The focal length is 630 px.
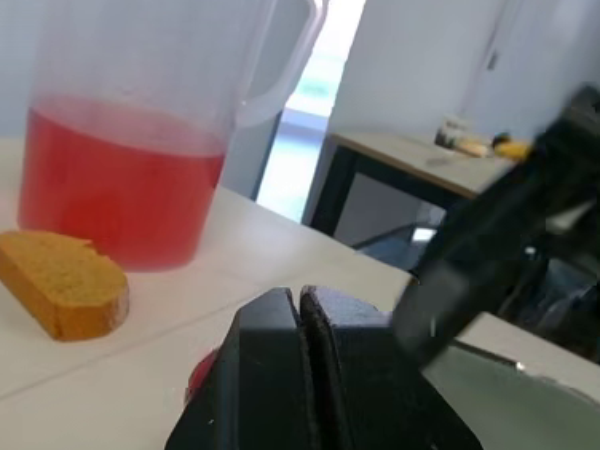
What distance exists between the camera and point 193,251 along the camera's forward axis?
0.554 metres

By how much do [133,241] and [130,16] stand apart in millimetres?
167

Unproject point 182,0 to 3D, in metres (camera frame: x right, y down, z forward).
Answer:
(-0.087, -0.164, 0.463)

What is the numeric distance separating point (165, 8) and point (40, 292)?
0.734 feet

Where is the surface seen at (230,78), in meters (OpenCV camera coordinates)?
(-0.056, -0.116, 0.505)

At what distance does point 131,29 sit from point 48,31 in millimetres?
68

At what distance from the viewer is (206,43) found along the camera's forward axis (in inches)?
18.97

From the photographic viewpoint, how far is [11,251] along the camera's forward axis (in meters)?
0.415

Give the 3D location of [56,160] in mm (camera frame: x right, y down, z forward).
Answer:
(-185, -49, 464)

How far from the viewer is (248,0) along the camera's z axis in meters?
0.493

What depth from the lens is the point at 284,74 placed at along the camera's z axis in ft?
1.797

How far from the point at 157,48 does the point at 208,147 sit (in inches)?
3.43

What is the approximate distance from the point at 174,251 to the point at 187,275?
0.024m

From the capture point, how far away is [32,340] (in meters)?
0.367

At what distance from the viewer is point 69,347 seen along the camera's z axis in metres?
0.373

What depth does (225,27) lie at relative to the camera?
488 mm

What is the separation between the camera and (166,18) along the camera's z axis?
0.460 metres
